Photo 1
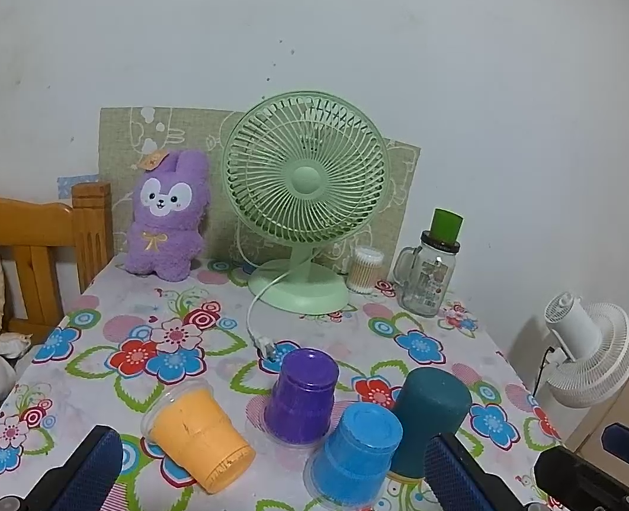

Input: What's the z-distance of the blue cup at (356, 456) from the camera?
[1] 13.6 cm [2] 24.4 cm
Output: [2]
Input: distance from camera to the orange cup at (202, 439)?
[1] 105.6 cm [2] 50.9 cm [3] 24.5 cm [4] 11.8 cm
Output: [3]
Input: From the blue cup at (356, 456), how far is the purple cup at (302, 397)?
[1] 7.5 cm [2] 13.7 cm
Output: [1]
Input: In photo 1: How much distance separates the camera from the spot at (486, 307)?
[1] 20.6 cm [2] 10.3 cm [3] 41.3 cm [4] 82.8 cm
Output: [4]
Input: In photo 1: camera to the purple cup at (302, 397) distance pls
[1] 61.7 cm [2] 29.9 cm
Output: [2]
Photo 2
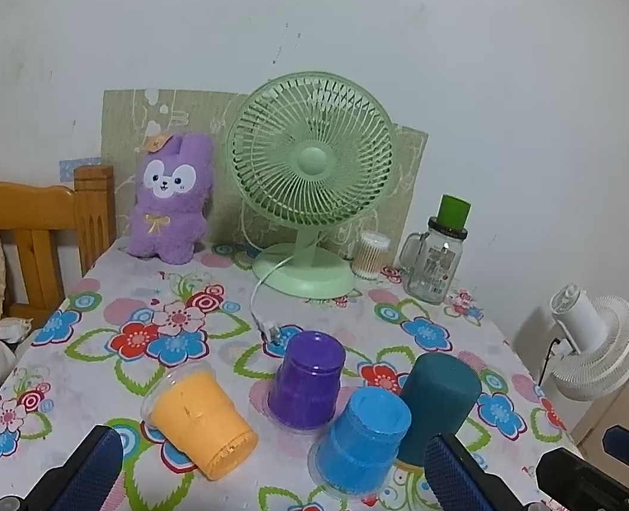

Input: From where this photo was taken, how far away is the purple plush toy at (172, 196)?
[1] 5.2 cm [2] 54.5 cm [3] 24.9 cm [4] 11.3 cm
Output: [2]
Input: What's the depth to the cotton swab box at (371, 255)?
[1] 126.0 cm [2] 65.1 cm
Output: [2]
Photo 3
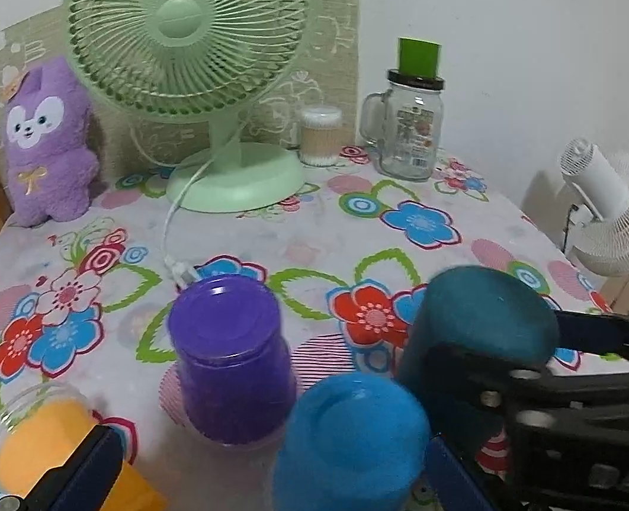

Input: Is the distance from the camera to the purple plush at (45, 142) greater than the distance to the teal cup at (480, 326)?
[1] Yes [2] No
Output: [1]
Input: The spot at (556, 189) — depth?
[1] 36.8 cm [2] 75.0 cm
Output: [2]
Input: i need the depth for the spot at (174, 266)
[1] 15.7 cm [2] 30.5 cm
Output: [2]
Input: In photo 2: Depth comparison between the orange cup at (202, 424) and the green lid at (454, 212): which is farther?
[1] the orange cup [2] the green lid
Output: [2]
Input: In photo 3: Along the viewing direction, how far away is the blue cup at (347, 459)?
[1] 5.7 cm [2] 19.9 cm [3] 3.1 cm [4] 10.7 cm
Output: [4]
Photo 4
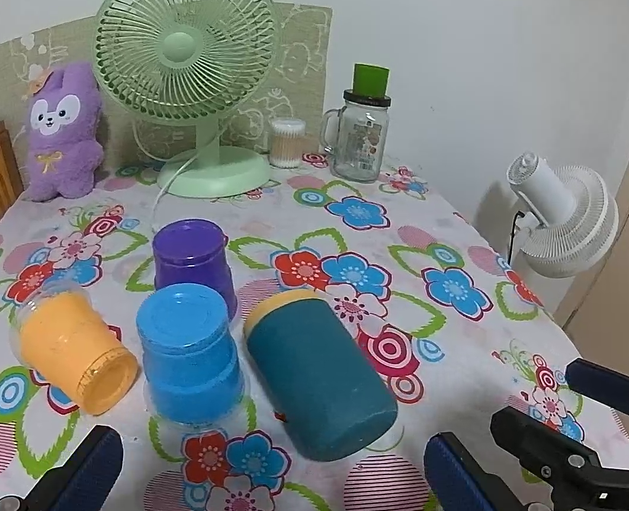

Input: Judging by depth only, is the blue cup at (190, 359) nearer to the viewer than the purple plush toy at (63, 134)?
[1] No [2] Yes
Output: [2]
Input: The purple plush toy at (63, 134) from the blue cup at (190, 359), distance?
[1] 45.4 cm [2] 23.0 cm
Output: [1]
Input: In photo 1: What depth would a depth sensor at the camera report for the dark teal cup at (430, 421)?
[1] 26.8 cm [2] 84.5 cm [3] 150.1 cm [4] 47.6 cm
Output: [1]
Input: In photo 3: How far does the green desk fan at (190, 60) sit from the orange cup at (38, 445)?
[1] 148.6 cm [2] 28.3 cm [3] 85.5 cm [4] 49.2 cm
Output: [2]
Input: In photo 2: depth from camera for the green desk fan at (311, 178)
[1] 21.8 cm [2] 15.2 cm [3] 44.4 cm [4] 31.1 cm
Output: [3]
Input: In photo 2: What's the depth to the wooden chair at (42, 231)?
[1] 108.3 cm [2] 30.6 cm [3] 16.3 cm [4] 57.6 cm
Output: [4]
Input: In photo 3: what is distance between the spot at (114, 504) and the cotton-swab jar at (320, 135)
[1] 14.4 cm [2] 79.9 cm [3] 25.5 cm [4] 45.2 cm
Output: [4]
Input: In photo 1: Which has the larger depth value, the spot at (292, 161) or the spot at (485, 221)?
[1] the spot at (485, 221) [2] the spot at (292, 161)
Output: [1]
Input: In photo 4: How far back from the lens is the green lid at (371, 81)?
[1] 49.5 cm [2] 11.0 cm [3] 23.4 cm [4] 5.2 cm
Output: [1]
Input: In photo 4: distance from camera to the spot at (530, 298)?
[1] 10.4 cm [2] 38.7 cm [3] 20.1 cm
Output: [2]
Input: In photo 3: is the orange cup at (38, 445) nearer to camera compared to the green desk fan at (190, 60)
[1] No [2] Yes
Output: [2]
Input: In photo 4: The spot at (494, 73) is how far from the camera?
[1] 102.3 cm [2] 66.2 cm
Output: [2]
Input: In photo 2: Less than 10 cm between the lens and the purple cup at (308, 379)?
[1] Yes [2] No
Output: [2]
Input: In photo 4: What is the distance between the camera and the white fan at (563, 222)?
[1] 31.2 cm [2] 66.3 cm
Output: [2]
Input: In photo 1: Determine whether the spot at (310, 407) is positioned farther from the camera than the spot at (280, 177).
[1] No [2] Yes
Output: [1]
